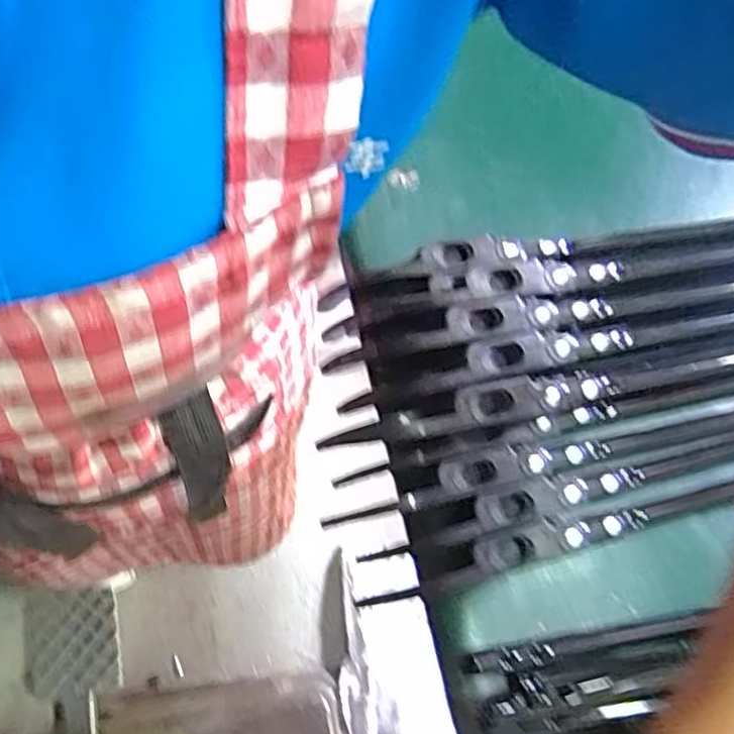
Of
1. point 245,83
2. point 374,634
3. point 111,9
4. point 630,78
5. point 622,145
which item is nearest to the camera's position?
point 111,9

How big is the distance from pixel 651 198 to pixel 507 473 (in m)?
0.270

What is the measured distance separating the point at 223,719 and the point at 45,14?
113.4 centimetres

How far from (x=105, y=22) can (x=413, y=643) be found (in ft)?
3.769

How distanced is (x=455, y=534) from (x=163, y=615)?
2.770ft

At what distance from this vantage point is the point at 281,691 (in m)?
1.100

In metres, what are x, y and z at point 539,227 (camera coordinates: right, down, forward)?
(0.135, -0.112, 0.594)

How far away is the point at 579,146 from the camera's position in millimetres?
610

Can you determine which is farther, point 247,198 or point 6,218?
point 247,198

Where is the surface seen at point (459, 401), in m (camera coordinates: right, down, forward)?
(0.058, 0.023, 0.465)

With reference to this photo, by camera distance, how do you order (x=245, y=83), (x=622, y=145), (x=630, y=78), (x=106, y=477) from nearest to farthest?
1. (x=245, y=83)
2. (x=630, y=78)
3. (x=106, y=477)
4. (x=622, y=145)

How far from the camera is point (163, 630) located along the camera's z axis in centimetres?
113.7

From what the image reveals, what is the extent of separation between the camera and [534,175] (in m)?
0.598

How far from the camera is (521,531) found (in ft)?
1.574

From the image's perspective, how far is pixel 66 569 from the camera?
0.694m

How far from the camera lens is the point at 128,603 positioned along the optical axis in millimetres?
1153

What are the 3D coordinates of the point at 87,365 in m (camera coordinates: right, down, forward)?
(-0.080, 0.000, 0.186)

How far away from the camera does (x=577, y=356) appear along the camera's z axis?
500mm

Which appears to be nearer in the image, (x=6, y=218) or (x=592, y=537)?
(x=6, y=218)

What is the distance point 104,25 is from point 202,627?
116.0 centimetres

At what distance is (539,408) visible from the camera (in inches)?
18.98

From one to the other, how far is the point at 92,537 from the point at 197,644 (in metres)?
0.779

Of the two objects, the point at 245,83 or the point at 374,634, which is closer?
the point at 245,83
